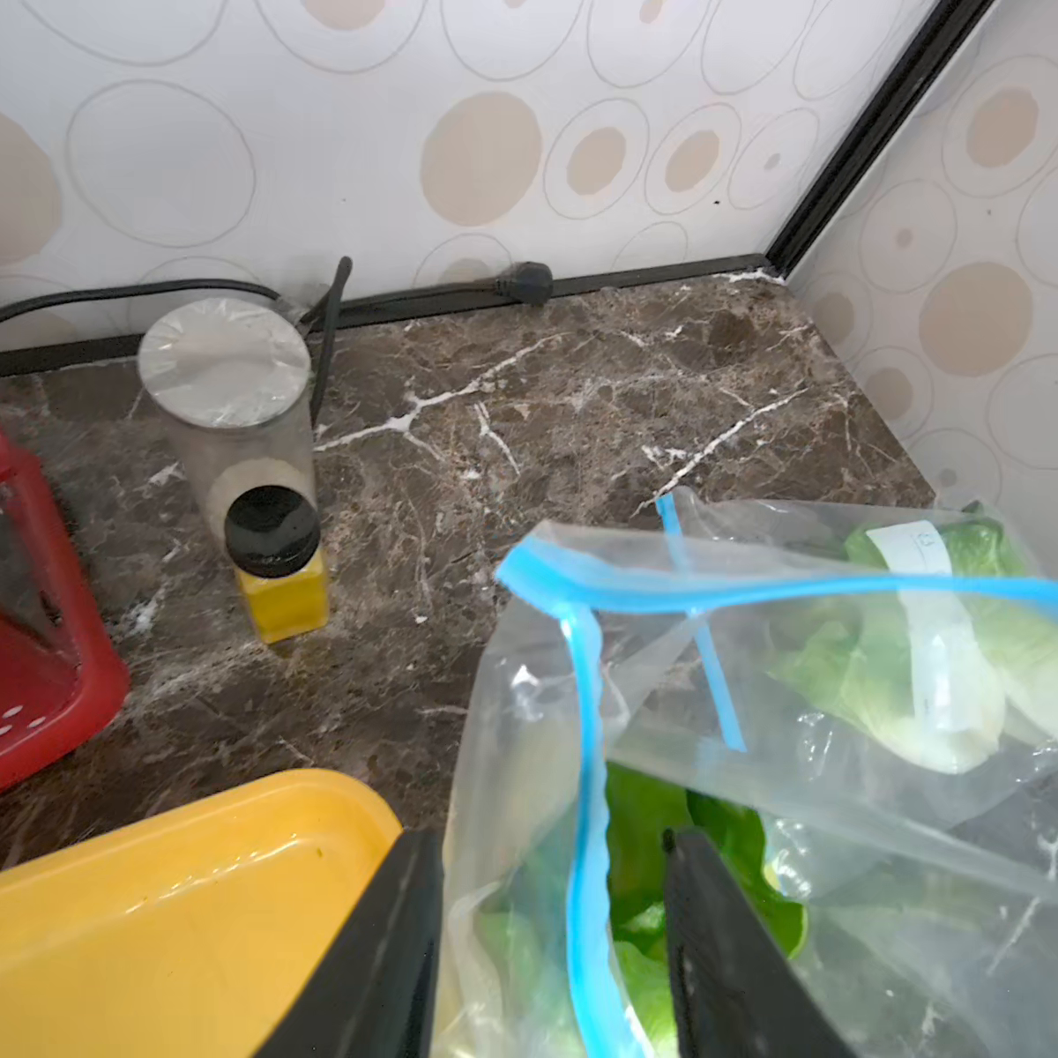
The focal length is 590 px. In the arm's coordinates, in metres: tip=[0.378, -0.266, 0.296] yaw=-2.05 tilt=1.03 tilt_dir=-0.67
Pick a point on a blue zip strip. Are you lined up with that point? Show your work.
Blue zip strip: at (666, 501)
Where the gripper would land if lowered straight down: (397, 887)
Offset right in the picture ≈ 0.175 m
Offset up in the picture ≈ 0.247 m
Picture right, in the arm's axes = (cos(yaw), sin(yaw)) = (cos(-2.05), sin(-2.05)) = (-0.461, -0.887)
Picture up, in the arm's axes = (-sin(yaw), cos(yaw)) = (0.887, -0.461)
Move = offset right × picture right + offset up × picture up = 0.175 × (-0.461, -0.887) + 0.247 × (0.887, -0.461) = (0.138, -0.269) m
Goal = tip + move = (0.378, -0.266) + (0.138, -0.269) = (0.516, -0.535) m
Distance to move = √(0.138² + (-0.269)²) = 0.302 m
Lined up (within 0.02 m)? 0.302 ≥ 0.02, so no
